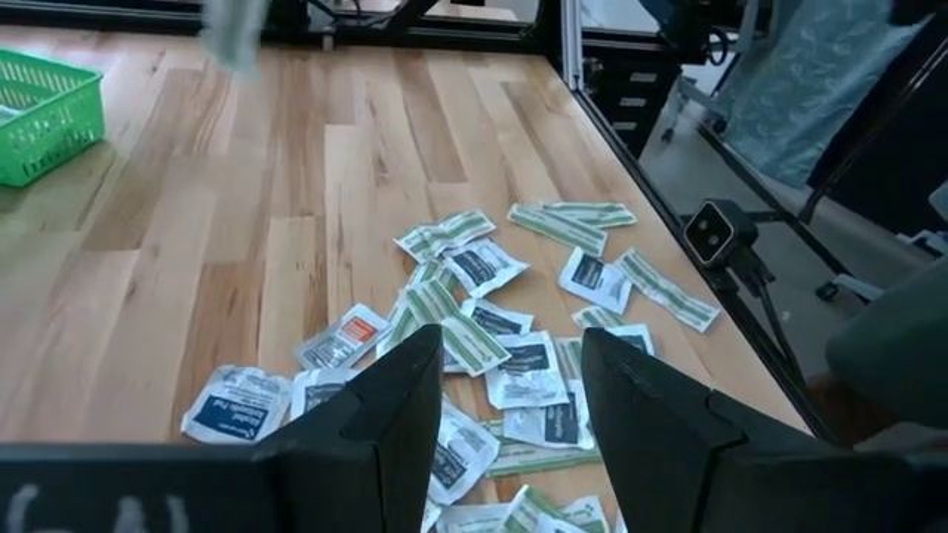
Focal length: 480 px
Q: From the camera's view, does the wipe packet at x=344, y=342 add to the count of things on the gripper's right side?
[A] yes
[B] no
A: B
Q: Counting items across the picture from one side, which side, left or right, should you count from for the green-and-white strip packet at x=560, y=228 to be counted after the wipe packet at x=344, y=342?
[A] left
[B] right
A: A
